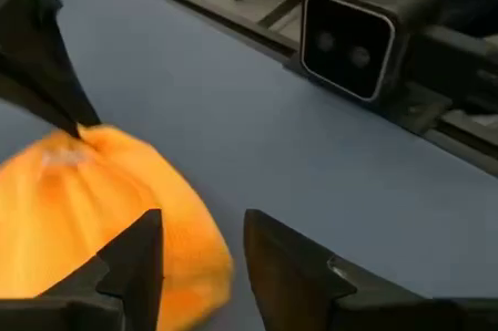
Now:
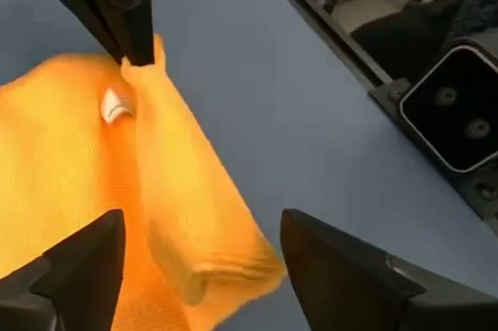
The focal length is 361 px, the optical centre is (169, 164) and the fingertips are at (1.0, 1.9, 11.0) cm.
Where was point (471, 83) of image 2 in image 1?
[335, 21]
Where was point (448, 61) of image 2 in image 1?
[309, 10]
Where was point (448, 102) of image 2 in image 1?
[329, 44]
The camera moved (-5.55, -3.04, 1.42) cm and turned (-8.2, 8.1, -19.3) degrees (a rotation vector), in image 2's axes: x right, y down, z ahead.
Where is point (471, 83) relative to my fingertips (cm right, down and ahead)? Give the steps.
In image 1: (335, 21)
Lens distortion: small
Without the rotation = (335, 21) rotated by (8.2, -8.1, 19.3) degrees = (330, 26)
Shift in x = 330 - 471 = -141 px
Pixels from centre = 330 - 169 = 161 px
Depth = (focal length × move right - pixels from centre × move ahead) / shift = (361 × (-5.55) - 161 × 1.42) / (-141) = (-2003.55 - 228.62) / (-141) = -2232.17 / (-141) = 15.8 cm
Right of the camera ≈ 13.5 cm
Down from the camera ≈ -3.6 cm
From the fingertips = (right, down, depth) - fingertips = (13.5, -3.6, 15.8) - (1.0, 1.9, 11.0) = (12.5, -5.5, 4.8) cm
Would closing now pinch that exact spot? no
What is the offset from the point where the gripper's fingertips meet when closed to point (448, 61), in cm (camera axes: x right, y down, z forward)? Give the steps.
In image 1: (309, 10)
Lens distortion: small
Without the rotation = (309, 10) rotated by (8.2, -8.1, 19.3) degrees = (312, 5)
Shift in x = 312 - 448 = -136 px
Pixels from centre = 312 - 169 = 143 px
Depth = (focal length × move right - pixels from centre × move ahead) / shift = (361 × (-5.55) - 143 × 1.42) / (-136) = (-2003.55 - 203.06) / (-136) = -2206.61 / (-136) = 16.2 cm
Right of the camera ≈ 12.7 cm
Down from the camera ≈ -4.7 cm
From the fingertips = (right, down, depth) - fingertips = (12.7, -4.7, 16.2) - (1.0, 1.9, 11.0) = (11.7, -6.6, 5.2) cm
Would closing now pinch that exact spot? no
